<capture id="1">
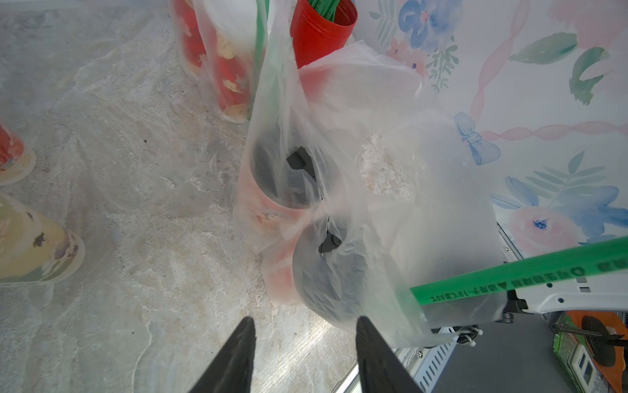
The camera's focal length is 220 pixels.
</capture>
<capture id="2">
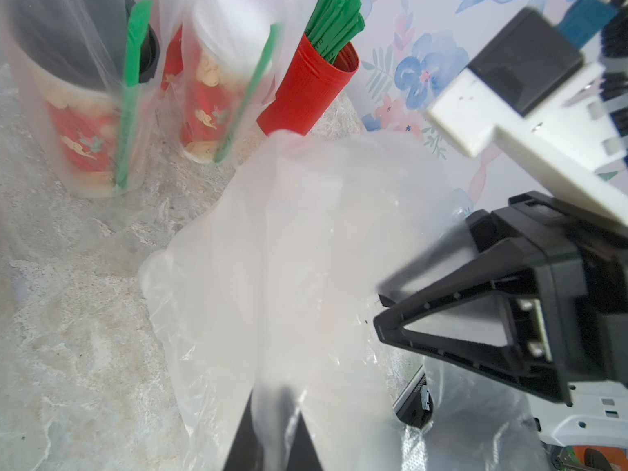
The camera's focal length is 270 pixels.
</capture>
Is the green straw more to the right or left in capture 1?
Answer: right
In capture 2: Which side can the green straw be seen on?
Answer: left
